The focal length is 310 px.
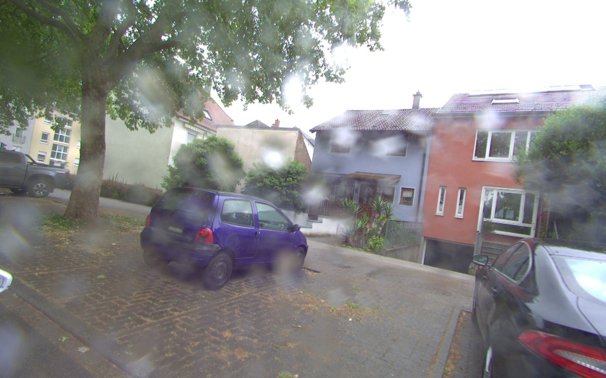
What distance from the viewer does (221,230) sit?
463 cm

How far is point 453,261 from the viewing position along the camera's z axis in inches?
610

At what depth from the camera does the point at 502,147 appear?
697 inches

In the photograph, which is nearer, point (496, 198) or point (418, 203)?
point (496, 198)

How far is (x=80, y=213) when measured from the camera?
7.82 meters

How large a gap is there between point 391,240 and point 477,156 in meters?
10.4

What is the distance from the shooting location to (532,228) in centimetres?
1356

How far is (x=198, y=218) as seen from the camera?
4.55m

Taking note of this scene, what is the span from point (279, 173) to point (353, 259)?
409 inches

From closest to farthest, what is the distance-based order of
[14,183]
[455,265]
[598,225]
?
[598,225]
[14,183]
[455,265]

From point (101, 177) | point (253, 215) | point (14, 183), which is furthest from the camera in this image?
point (14, 183)

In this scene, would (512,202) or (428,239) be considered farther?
(428,239)

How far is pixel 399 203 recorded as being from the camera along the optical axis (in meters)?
16.8

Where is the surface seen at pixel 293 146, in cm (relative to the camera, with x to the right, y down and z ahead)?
(-78, -333, 2132)

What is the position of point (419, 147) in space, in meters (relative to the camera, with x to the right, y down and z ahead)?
(6.11, -2.55, 16.52)

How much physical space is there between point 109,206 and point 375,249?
1173 centimetres

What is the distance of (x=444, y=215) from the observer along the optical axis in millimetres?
15579

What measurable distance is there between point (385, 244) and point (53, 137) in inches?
2111

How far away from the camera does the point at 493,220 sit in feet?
47.0

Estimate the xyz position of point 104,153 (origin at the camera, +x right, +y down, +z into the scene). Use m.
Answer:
(-5.26, -1.12, 8.19)

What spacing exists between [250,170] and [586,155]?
15.5 metres

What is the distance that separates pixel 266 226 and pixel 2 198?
12.7 meters

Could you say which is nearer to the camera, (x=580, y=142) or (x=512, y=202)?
(x=580, y=142)
